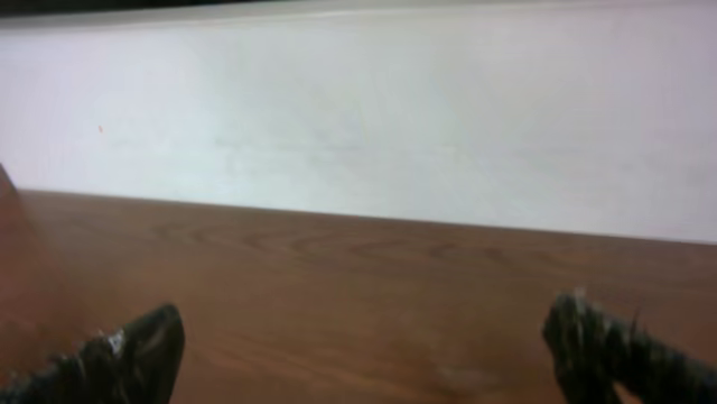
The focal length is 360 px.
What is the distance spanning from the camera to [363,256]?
1.994 feet

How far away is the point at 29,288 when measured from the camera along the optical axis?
582mm

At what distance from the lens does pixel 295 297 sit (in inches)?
21.08

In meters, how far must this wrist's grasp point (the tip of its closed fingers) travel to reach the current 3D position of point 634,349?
0.06

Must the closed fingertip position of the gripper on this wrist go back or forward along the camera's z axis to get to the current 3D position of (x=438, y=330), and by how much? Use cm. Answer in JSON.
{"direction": "forward", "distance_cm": 37.5}

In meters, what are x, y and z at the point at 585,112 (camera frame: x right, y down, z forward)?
(0.339, -0.129, 0.531)

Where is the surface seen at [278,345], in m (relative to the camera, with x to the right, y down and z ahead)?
(-0.098, 0.185, 0.465)

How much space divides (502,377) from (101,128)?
0.85 metres

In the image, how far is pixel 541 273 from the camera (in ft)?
1.80

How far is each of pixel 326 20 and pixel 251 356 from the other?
0.49m

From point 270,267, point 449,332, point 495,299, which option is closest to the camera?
point 449,332

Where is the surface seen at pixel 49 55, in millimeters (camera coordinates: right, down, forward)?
(-589, -279, 694)

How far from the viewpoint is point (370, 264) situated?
23.24 inches

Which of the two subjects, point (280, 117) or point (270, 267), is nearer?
point (270, 267)

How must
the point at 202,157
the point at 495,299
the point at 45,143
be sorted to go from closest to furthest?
1. the point at 495,299
2. the point at 202,157
3. the point at 45,143

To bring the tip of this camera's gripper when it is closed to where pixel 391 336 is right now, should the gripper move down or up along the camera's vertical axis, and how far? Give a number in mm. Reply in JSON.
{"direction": "down", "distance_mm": 140}

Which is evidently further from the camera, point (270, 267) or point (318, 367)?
point (270, 267)

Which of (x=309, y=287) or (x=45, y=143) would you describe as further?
(x=45, y=143)

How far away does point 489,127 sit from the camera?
57.2cm

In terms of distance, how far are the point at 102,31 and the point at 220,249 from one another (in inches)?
17.47

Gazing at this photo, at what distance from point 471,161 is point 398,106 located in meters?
0.15

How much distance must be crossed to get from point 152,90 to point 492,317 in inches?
27.46

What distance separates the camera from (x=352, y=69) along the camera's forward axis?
0.58 metres

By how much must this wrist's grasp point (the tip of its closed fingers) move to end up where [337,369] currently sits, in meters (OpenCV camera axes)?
(-0.020, 0.166, 0.336)

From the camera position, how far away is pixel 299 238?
658mm

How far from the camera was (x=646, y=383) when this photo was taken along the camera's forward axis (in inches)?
2.49

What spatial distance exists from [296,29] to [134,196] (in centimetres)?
54.9
